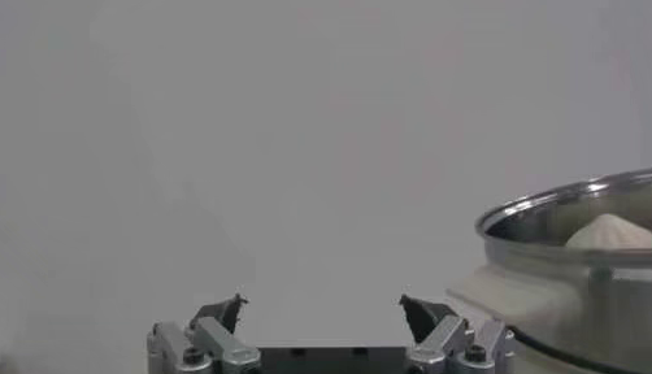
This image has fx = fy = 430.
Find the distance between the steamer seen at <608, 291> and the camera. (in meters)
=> 0.231
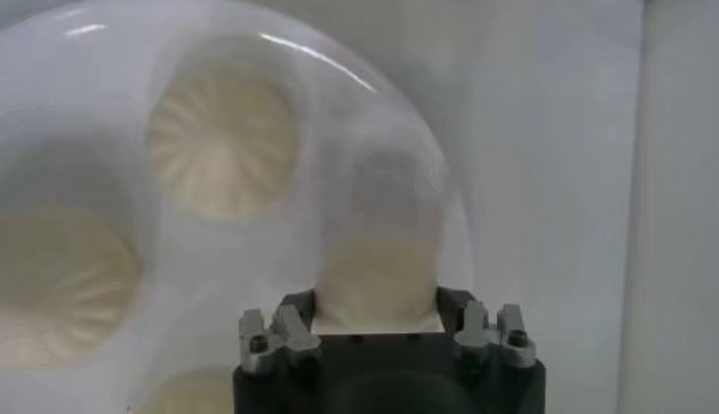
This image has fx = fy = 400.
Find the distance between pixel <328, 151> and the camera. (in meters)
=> 0.246
